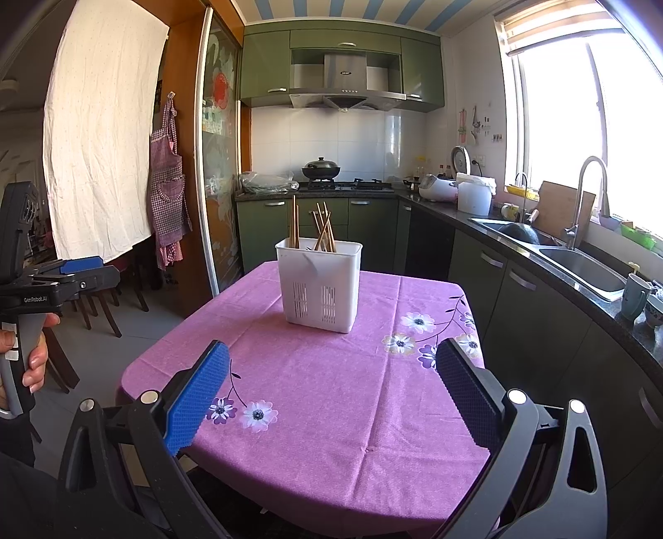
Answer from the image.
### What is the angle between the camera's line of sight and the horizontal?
approximately 24°

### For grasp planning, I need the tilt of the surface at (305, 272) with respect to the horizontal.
approximately 89°

